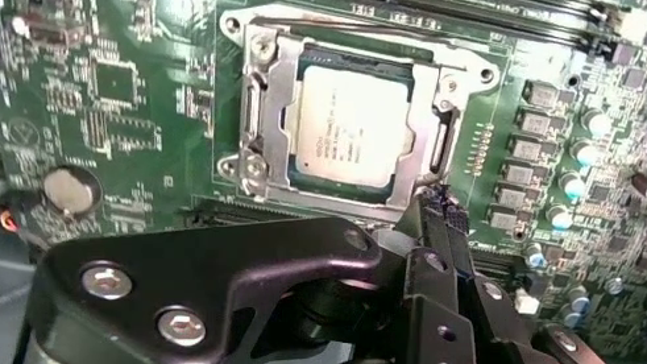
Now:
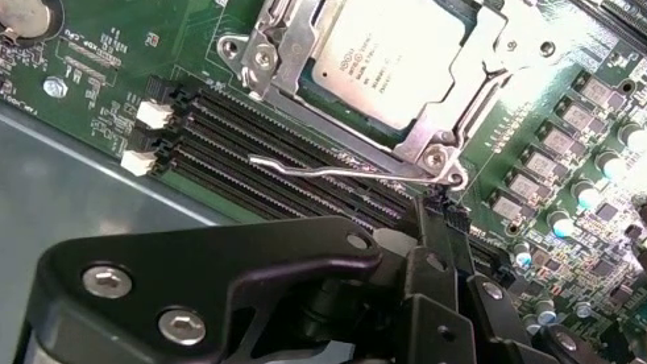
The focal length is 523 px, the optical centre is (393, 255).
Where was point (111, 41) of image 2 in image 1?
[139, 193]
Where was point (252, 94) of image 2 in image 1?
[256, 197]
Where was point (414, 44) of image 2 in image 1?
[369, 115]
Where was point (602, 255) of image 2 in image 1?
[613, 232]
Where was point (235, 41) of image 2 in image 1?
[229, 161]
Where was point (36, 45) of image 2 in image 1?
[88, 215]
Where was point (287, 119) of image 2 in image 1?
[293, 207]
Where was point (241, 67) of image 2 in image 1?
[241, 180]
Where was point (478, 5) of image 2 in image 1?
[410, 65]
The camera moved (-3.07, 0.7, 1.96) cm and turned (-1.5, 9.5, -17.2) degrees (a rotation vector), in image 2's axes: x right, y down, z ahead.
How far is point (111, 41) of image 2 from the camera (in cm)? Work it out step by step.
Same point in image 1: (139, 193)
Lens distortion: small
Corrected for the turn = (139, 193) rotated by (1.5, -9.5, 17.2) degrees = (57, 79)
Shift in x = 57 - 111 = -54 px
Pixels from centre = 57 - 393 = -336 px
Depth = (focal length × move right - pixels from centre × move ahead) / shift = (523 × (-3.07) - (-336) × 1.96) / (-54) = (-1605.61 - (-658.56)) / (-54) = -947.05 / (-54) = 17.5 cm
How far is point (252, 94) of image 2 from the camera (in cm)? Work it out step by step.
Same point in image 1: (256, 197)
Lens distortion: small
Corrected for the turn = (256, 197) rotated by (1.5, -9.5, 17.2) degrees = (186, 126)
Shift in x = 186 - 252 = -66 px
Pixels from centre = 186 - 393 = -207 px
Depth = (focal length × move right - pixels from centre × move ahead) / shift = (523 × (-3.07) - (-207) × 1.96) / (-66) = (-1605.61 - (-405.72)) / (-66) = -1199.89 / (-66) = 18.2 cm
